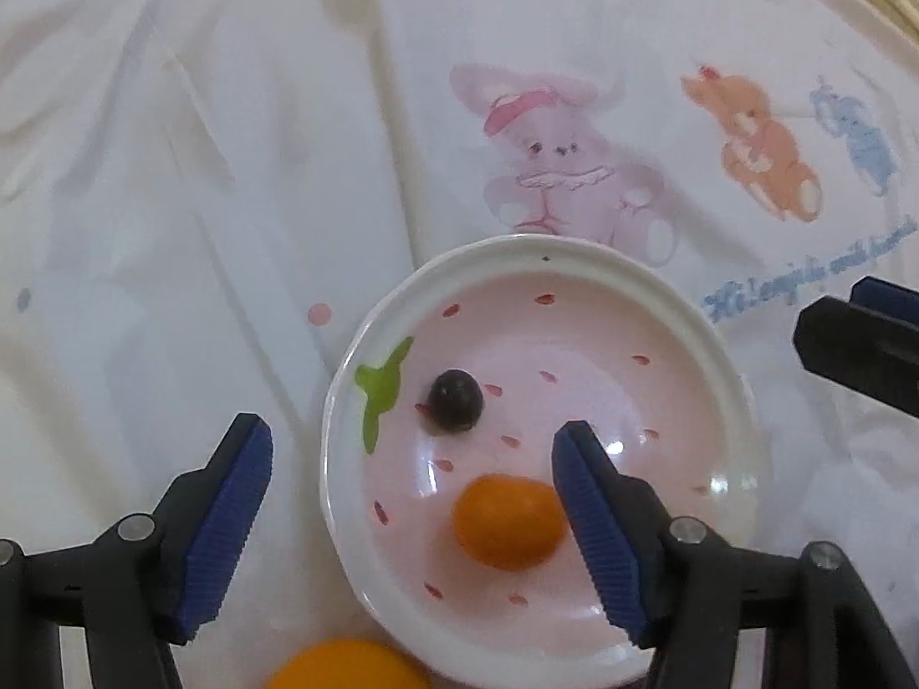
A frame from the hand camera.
Placing a thin print of this photo face down on a lightbox and looking down through the paper, which side would the pink strawberry-print plate seen at <701, 395> appear on: right or left?
left
Reading the image from its top edge downward, does the dark grape seen at <456, 400> come before the small orange mandarin seen at <508, 522>?
yes
